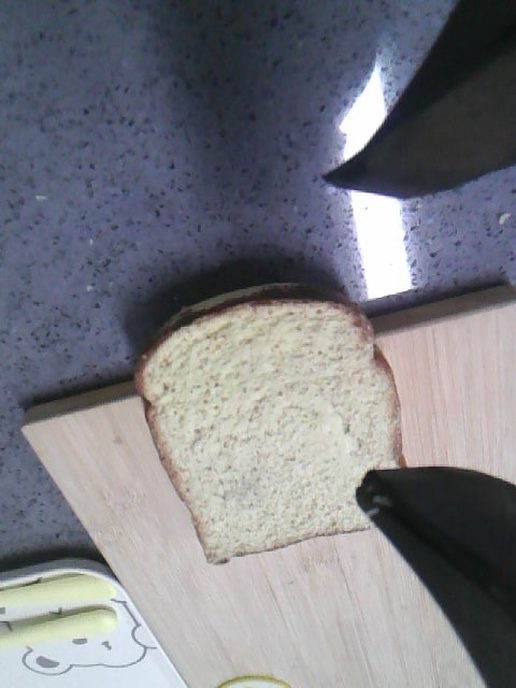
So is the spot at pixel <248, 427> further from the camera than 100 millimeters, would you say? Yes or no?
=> yes
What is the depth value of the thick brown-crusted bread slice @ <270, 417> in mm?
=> 236 millimeters
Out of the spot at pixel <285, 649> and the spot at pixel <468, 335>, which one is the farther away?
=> the spot at pixel <285, 649>
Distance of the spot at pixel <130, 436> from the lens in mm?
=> 264 millimeters
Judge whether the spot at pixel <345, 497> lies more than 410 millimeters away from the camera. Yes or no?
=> no
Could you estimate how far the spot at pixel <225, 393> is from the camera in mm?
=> 229 millimeters
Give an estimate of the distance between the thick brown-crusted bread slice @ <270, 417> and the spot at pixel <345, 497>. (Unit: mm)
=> 63 millimeters
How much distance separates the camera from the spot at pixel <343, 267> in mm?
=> 237 millimeters
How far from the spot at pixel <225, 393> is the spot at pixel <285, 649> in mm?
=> 229 millimeters
